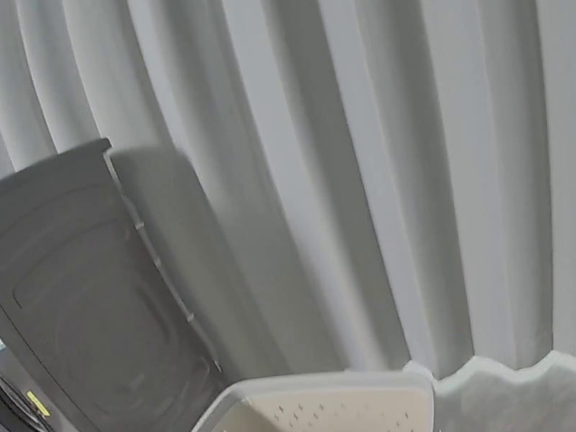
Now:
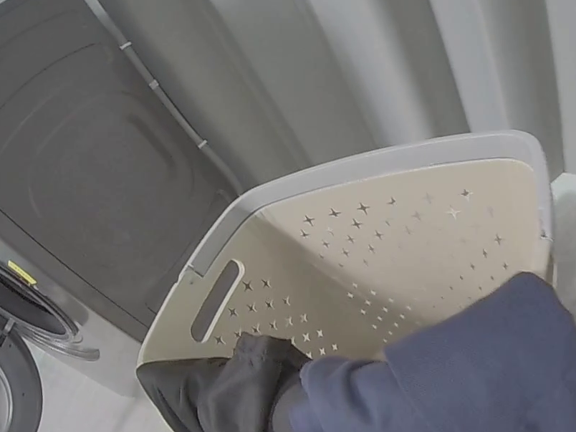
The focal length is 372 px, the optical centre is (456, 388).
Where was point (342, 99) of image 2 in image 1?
[304, 293]
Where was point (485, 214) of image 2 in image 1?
[402, 417]
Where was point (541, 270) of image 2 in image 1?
out of view
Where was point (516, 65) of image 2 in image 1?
[434, 282]
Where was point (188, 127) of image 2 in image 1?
[180, 301]
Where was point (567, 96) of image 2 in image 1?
[473, 301]
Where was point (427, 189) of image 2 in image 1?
[364, 400]
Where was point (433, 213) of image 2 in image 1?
[368, 414]
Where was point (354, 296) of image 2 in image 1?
out of view
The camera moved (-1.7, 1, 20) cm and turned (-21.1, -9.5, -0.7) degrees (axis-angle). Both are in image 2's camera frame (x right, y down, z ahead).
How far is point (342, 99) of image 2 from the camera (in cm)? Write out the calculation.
In image 1: (304, 293)
Lens distortion: too large to triangulate
Depth: about 62.5 cm
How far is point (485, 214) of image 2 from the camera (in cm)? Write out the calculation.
In image 1: (402, 417)
Lens distortion: too large to triangulate
Depth: about 35.3 cm
